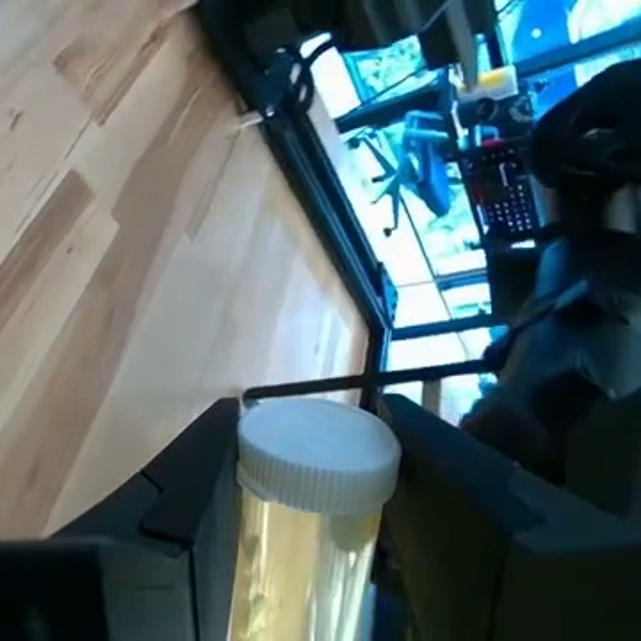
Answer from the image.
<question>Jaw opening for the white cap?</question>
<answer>0.024m</answer>
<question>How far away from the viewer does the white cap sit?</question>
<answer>0.088m</answer>
